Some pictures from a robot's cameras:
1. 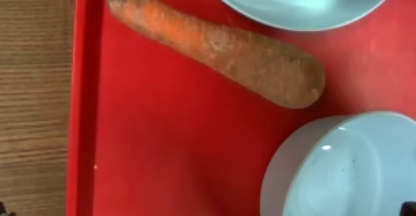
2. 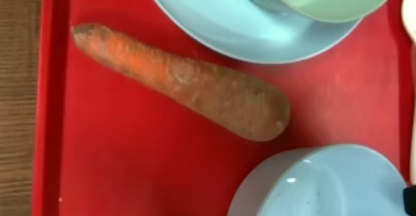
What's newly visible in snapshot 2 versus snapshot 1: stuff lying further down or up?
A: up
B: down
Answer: A: up
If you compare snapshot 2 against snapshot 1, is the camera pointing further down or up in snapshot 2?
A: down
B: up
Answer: B: up
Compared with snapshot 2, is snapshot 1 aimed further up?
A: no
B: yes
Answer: A: no
